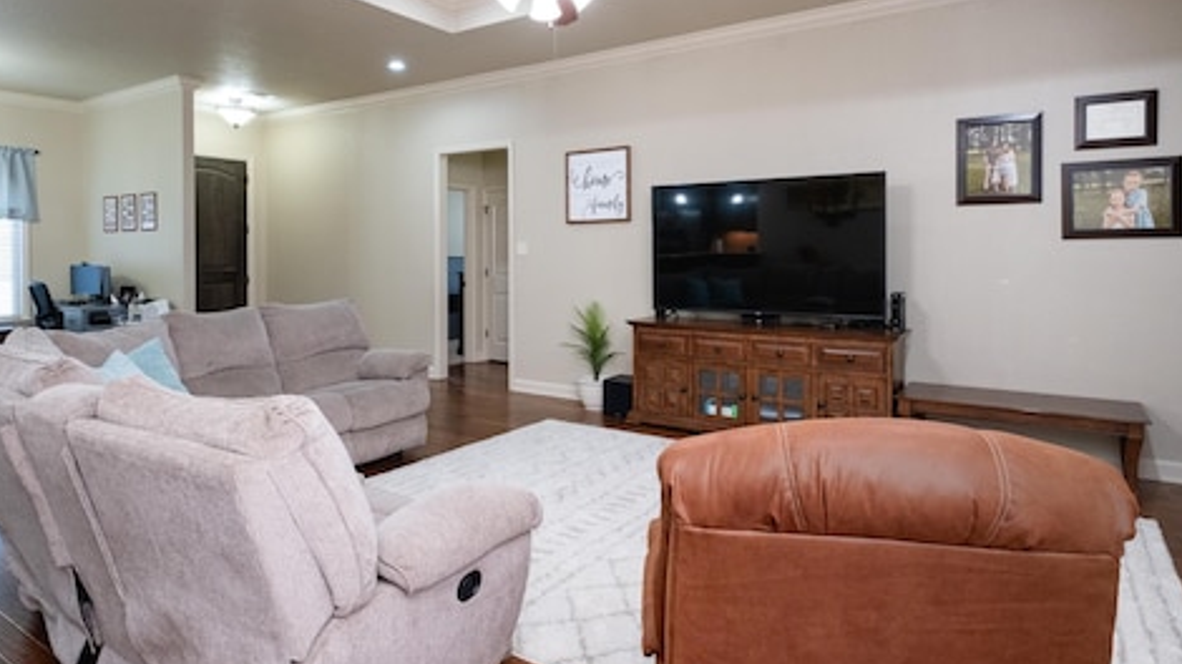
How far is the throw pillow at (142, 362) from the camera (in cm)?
303.5
